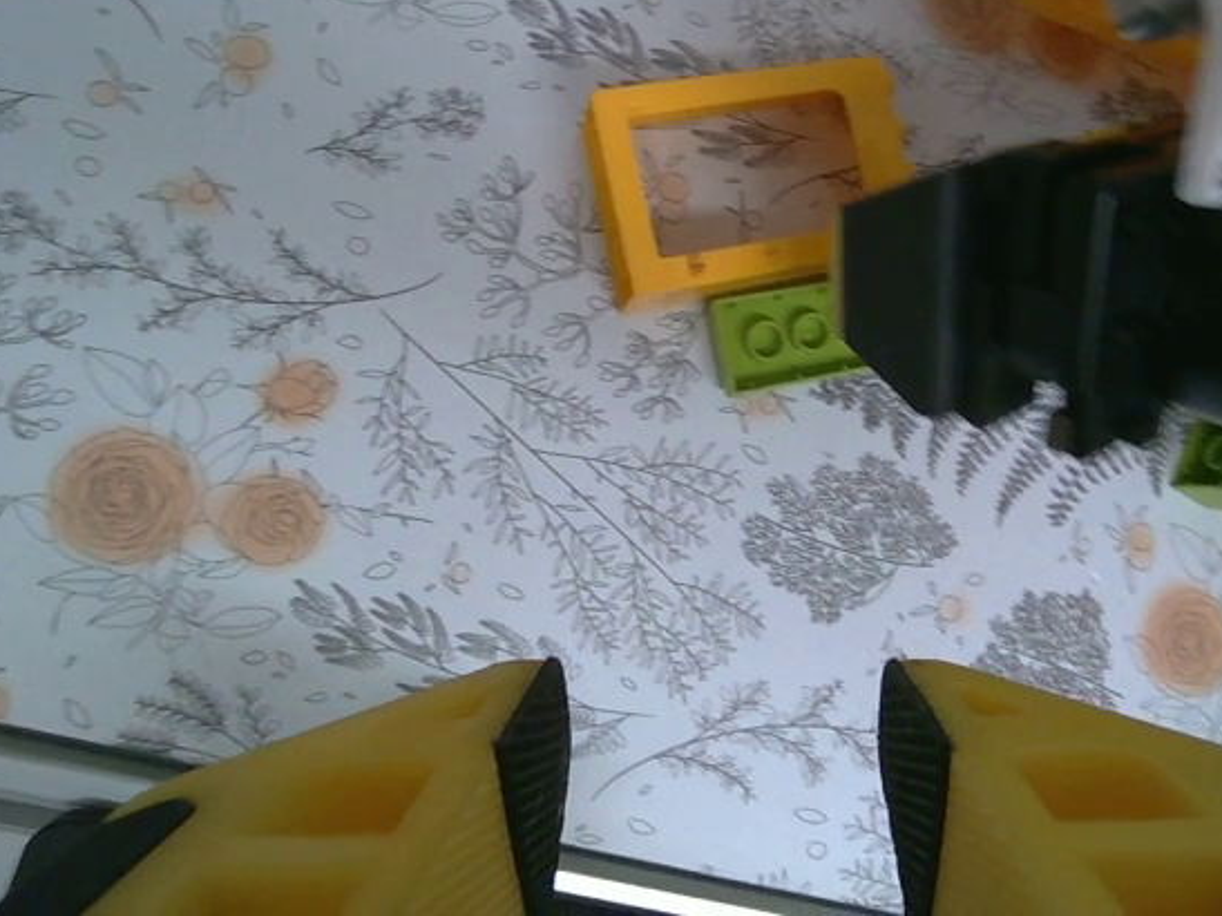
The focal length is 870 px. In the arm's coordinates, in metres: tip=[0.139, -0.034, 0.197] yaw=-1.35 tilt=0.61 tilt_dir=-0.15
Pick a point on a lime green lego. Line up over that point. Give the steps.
Lime green lego: at (1220, 463)
Where the gripper would land: (577, 554)
Error right in the picture ≈ 0.229 m
Error up in the picture ≈ 0.025 m
Picture right, in the arm's axes = (cos(yaw), sin(yaw)) = (cos(-1.35), sin(-1.35)) = (0.219, -0.976)
Picture up, in the arm's axes = (-sin(yaw), cos(yaw)) = (0.976, 0.219)
Move = error right * picture right + error up * picture up = 0.229 * (0.219, -0.976) + 0.025 * (0.976, 0.219) = (0.075, -0.218) m
Target = tip + move = (0.139, -0.034) + (0.075, -0.218) = (0.214, -0.252) m
Length of the move = sqrt(0.075^2 + (-0.218)^2) = 0.231 m
Lined up to begin with (within 0.02 m)? 0.231 >= 0.02, so no
